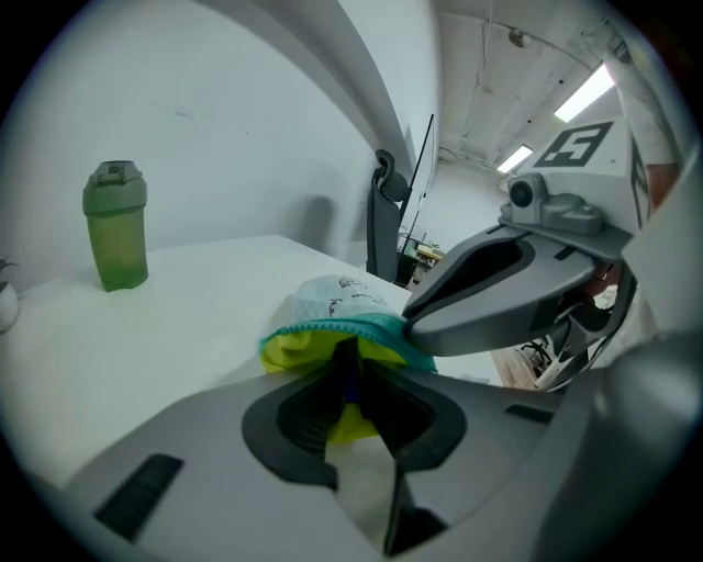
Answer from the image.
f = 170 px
Between the thin dark pen @ x=346, y=374 and the point at x=441, y=367, the one that lies farther from the camera is the point at x=441, y=367.
Between the point at x=359, y=131 and the point at x=245, y=188, the nearer to the camera turns out to be the point at x=245, y=188.
Relative to the camera, the point at x=471, y=296 sits at a depth of 7.1 cm.
Comparing the point at x=219, y=289 and the point at x=336, y=214, the smaller distance from the camera belongs to the point at x=219, y=289.
The point at x=386, y=374 appears at a camera distance of 7.4 cm.
In the real scene, the point at x=441, y=367 and the thin dark pen @ x=346, y=374 are separated by 14.0 cm, point to point.
The 3D distance between the point at x=336, y=214 and the point at x=245, y=188 comes to 57.1 cm.
